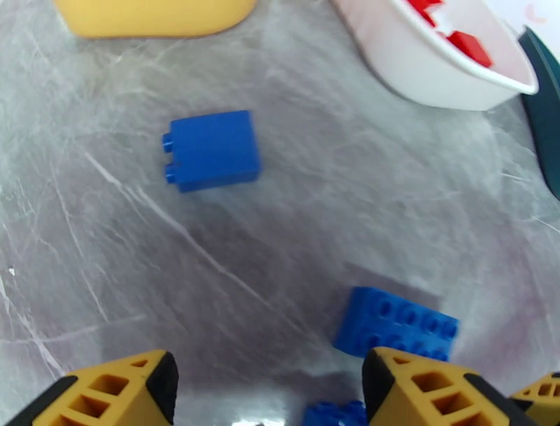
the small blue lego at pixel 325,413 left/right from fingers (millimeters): right by 23
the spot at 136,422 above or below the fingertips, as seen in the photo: below
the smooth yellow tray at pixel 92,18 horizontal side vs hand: left
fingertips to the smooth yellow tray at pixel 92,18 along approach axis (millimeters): 100
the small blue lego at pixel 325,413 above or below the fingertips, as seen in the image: below
